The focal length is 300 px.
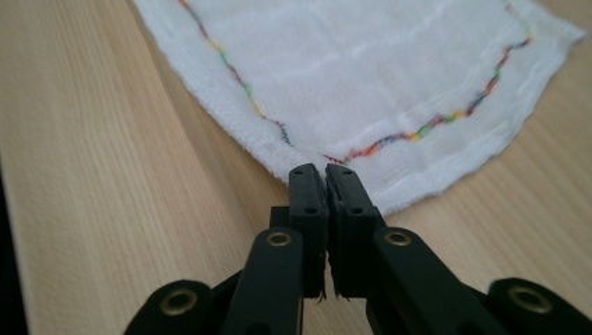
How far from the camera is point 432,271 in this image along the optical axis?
6.1 centimetres

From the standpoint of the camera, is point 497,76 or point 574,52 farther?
point 574,52

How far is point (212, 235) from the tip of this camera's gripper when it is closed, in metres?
0.052

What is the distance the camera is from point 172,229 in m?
0.128

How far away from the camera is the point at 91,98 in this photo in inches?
6.03

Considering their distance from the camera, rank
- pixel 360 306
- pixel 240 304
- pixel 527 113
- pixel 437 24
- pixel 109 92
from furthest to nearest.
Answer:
1. pixel 437 24
2. pixel 527 113
3. pixel 109 92
4. pixel 360 306
5. pixel 240 304

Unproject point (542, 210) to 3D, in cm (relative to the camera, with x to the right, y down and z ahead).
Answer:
(13.2, 2.2, 16.0)

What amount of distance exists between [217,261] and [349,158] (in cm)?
8.3

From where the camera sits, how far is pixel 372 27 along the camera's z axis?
20.4 cm

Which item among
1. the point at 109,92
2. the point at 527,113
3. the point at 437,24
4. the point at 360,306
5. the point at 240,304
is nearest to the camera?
the point at 240,304

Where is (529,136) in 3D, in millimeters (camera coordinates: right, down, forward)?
(142, -20, 181)

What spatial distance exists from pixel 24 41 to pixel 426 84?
229 mm

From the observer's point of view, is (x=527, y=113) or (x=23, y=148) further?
(x=527, y=113)

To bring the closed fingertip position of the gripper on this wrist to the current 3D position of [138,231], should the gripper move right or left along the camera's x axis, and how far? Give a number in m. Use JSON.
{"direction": "left", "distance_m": 0.074}

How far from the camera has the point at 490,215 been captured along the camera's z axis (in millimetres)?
156

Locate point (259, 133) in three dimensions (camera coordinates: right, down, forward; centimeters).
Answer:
(-1.8, -1.8, 15.3)

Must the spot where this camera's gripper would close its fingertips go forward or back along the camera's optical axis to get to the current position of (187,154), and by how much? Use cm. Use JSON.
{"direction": "forward", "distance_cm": 3.5}

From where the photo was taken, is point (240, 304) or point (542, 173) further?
point (542, 173)

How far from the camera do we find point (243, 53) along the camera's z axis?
0.593 feet

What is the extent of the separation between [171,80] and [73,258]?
3.88 inches

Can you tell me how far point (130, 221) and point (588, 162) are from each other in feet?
0.811

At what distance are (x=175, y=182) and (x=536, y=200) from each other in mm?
187

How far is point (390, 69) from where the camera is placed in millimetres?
191

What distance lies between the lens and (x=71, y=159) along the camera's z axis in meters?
0.136

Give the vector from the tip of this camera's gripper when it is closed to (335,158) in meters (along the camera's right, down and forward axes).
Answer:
(0.013, -0.013, 0.047)

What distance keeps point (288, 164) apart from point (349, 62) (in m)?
0.088

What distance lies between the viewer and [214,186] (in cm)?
14.2
